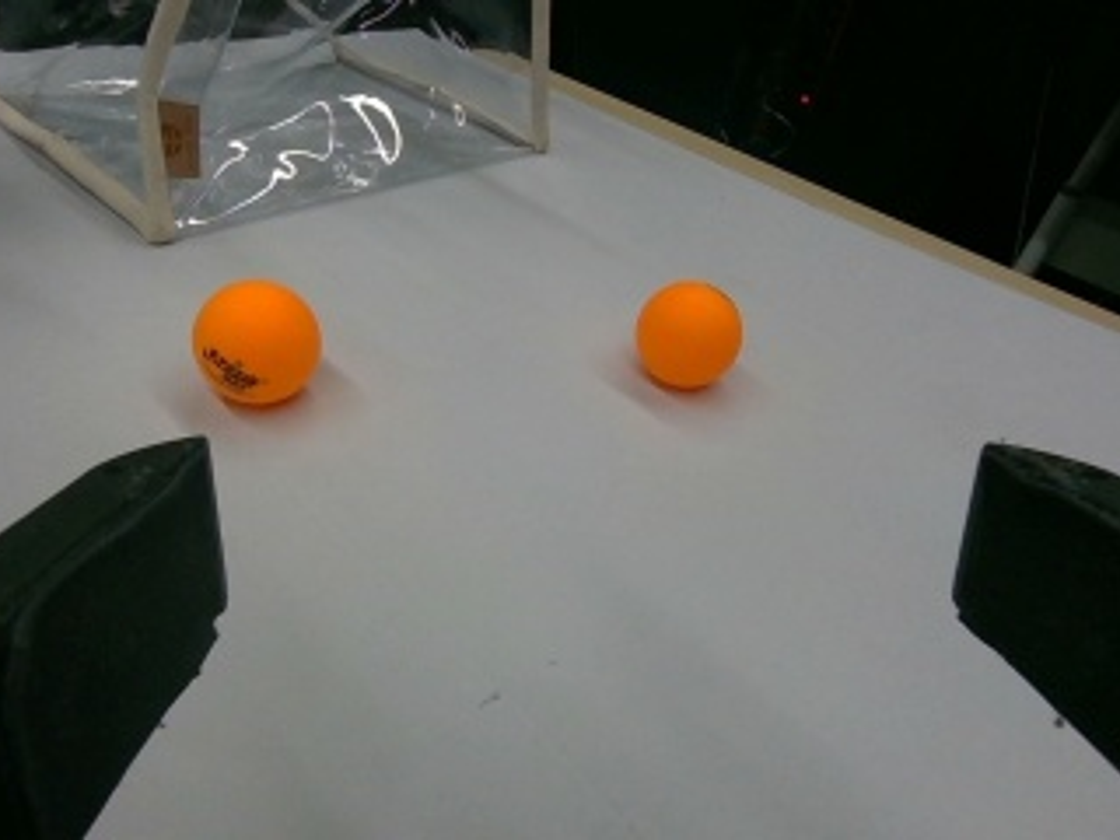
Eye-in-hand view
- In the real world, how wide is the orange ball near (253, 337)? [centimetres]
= 3.8
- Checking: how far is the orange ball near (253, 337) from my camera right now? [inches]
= 9.1
